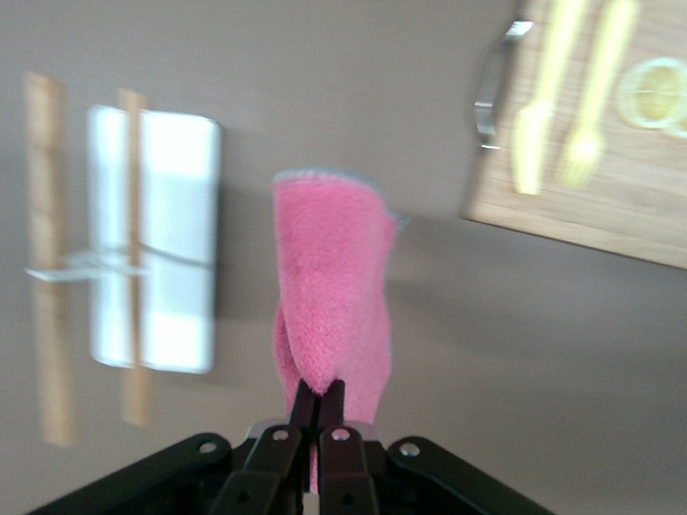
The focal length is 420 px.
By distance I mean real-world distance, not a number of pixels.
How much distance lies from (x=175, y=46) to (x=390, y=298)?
0.978ft

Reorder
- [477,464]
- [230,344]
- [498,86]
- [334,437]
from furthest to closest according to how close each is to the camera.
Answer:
[477,464] > [230,344] > [498,86] > [334,437]

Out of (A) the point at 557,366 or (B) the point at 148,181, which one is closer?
(B) the point at 148,181

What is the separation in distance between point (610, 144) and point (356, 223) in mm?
335

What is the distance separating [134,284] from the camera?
0.39 metres

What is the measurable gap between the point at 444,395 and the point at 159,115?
0.38 meters

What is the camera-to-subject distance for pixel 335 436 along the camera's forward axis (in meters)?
0.12

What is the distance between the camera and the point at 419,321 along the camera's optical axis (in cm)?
41.0

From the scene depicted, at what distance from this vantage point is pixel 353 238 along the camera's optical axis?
0.485ft

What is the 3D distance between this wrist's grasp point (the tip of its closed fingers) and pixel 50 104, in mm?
247

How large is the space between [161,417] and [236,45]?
36.6 cm

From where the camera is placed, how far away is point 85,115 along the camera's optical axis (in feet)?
1.21

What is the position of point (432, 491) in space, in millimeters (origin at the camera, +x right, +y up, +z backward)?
(20, -54, -97)

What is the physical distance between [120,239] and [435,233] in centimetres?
29.4

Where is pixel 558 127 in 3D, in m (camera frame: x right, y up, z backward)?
(0.187, 0.120, -0.365)

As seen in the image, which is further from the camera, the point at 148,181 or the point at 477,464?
the point at 477,464

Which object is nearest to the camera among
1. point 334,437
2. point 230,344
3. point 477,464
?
point 334,437

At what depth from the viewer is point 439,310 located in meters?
0.41

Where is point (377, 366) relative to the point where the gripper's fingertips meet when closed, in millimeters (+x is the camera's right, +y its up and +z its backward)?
(23, 19, -7)

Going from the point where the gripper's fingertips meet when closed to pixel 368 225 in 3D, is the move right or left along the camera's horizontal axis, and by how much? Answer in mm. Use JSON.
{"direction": "right", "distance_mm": 18}

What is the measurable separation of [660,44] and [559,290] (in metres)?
0.23

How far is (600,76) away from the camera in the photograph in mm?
360

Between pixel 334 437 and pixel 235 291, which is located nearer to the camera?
pixel 334 437

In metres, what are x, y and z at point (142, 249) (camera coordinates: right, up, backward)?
(-0.191, 0.012, -0.386)

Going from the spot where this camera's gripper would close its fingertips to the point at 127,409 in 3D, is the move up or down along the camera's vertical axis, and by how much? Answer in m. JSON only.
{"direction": "down", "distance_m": 0.088}

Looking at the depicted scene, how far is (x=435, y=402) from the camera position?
1.399 ft

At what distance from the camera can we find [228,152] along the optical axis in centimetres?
37.7
